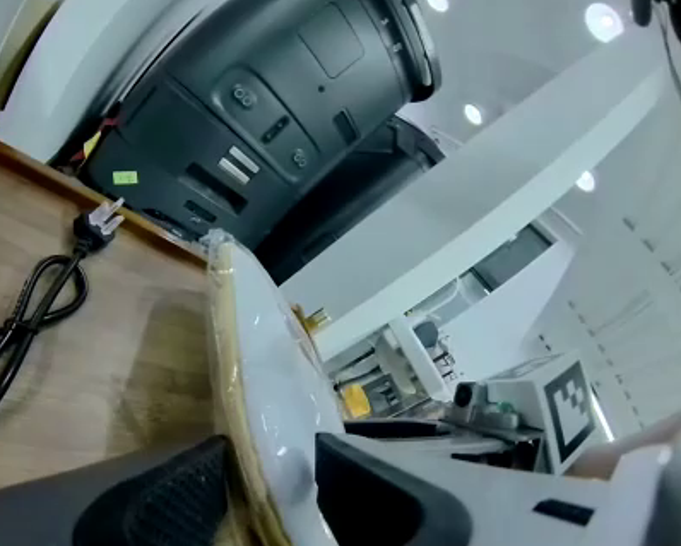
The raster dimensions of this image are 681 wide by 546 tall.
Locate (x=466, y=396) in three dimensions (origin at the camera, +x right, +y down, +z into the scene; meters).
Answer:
(0.103, 0.092, 0.187)

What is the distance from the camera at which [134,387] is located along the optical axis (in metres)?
0.116

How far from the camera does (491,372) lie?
4.670 metres

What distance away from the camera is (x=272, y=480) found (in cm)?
7.9

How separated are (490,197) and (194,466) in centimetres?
79.6

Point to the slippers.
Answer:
(264, 399)

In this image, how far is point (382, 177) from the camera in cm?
105.2

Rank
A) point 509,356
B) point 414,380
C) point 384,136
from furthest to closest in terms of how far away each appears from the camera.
1. point 509,356
2. point 384,136
3. point 414,380

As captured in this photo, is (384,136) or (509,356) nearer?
(384,136)

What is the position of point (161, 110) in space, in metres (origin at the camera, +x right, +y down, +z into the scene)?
(-0.369, -0.387, 0.453)

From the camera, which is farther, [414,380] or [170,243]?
[414,380]

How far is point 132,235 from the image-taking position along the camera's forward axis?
0.187 m

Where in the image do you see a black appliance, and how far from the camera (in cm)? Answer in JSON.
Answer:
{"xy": [278, 91], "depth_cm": 55.3}

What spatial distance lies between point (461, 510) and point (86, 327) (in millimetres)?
198

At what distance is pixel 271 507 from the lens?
0.070 metres

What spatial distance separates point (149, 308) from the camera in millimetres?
164

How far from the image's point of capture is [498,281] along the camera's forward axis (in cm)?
560.2

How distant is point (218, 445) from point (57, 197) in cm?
22.9

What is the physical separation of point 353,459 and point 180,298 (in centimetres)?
20.2
